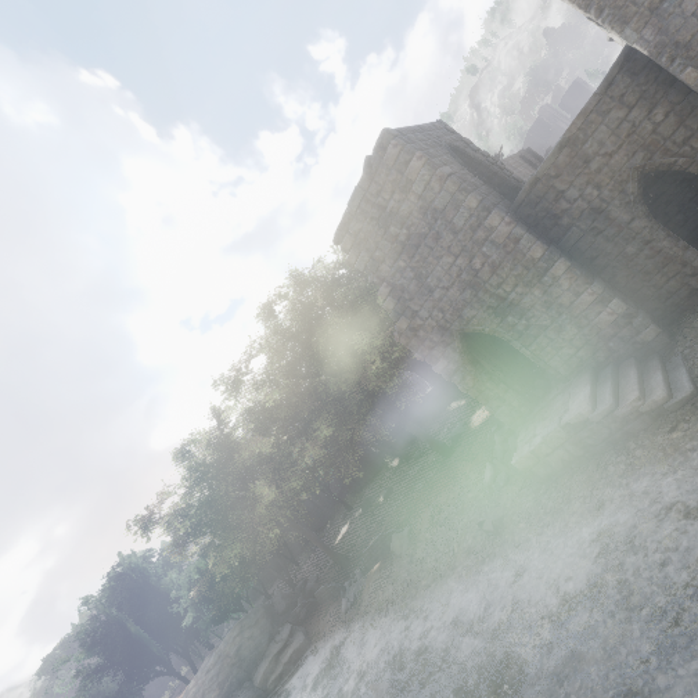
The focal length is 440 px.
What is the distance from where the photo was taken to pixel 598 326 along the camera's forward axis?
13259 mm

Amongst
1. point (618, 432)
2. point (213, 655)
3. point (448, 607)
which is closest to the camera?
point (618, 432)

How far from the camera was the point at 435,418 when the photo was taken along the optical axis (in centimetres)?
3354

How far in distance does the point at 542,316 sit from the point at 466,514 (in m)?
8.53

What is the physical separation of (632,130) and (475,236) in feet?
16.0

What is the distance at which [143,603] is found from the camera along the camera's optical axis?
36437 mm

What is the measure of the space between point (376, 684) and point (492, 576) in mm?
5841

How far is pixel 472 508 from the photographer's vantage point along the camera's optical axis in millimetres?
17075

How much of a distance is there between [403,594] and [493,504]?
5.64 metres

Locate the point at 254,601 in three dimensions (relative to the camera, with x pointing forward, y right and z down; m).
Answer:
(49.45, -10.42, 28.37)

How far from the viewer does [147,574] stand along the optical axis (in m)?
36.5

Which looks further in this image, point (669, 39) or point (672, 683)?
point (669, 39)

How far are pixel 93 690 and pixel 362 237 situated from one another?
4928 centimetres

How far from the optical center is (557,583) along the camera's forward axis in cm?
1121

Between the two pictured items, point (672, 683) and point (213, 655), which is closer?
point (672, 683)

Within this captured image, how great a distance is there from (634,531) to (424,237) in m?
10.3

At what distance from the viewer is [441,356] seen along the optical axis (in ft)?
54.1

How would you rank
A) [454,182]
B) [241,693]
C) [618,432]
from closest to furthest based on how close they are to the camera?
[618,432]
[454,182]
[241,693]

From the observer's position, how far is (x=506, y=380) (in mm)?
16047

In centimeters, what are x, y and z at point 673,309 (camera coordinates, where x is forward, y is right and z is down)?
(1311, 1013, -123)

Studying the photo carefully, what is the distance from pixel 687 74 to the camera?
985 cm

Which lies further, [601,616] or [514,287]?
[514,287]

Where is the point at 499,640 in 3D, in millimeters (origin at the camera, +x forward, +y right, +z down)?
(11840, 4255, 8198)
